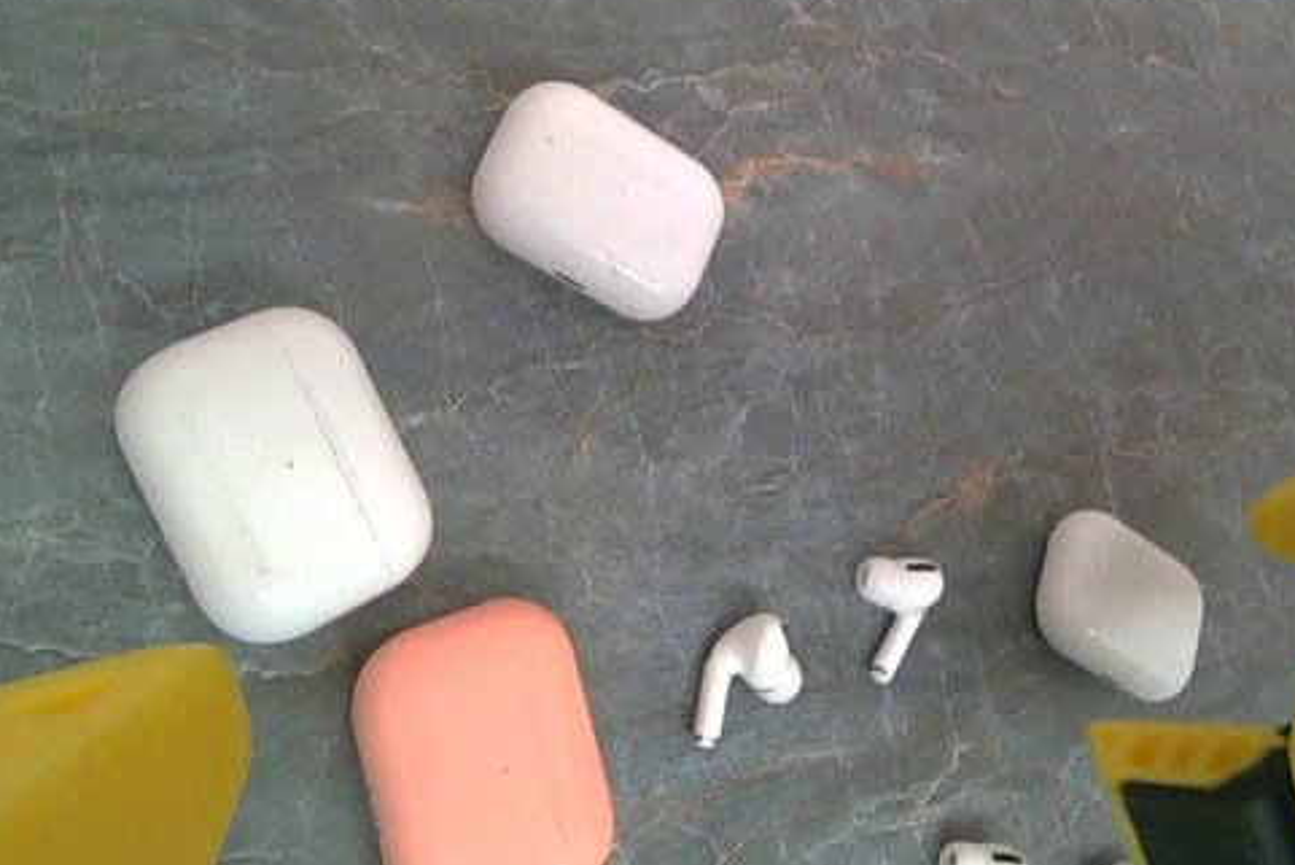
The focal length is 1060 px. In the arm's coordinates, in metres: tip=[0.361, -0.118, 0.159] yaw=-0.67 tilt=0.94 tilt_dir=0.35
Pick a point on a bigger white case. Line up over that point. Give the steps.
Bigger white case: pixel (270, 467)
Spot straight below the gripper: (364, 674)
Gap right in the image ≈ -0.023 m
Gap up in the image ≈ 0.037 m
Image right, in the arm's axes = (cos(yaw), sin(yaw)) = (cos(-0.67), sin(-0.67)) = (0.784, -0.621)
Image up, in the arm's axes = (-sin(yaw), cos(yaw)) = (0.621, 0.784)
Move = gap right · image right + gap up · image up = -0.023 · (0.784, -0.621) + 0.037 · (0.621, 0.784) = (0.005, 0.043) m
Target = tip + move = (0.361, -0.118) + (0.005, 0.043) = (0.366, -0.075) m
Distance to move = √(0.005² + 0.043²) = 0.043 m
Lined up to begin with (within 0.02 m)? 0.043 ≥ 0.02, so no
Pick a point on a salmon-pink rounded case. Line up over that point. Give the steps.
Salmon-pink rounded case: pixel (483, 761)
Spot straight below the gripper: (364, 674)
Gap right in the image ≈ 0.022 m
Gap up in the image ≈ -0.015 m
Image right, in the arm's axes = (cos(yaw), sin(yaw)) = (cos(-0.67), sin(-0.67)) = (0.784, -0.621)
Image up, in the arm's axes = (-sin(yaw), cos(yaw)) = (0.621, 0.784)
Move = gap right · image right + gap up · image up = 0.022 · (0.784, -0.621) + (-0.015) · (0.621, 0.784) = (0.008, -0.025) m
Target = tip + move = (0.361, -0.118) + (0.008, -0.025) = (0.369, -0.143) m
Distance to move = √(0.008² + (-0.025)²) = 0.026 m
Lined up to begin with (within 0.02 m)? 0.026 ≥ 0.02, so no
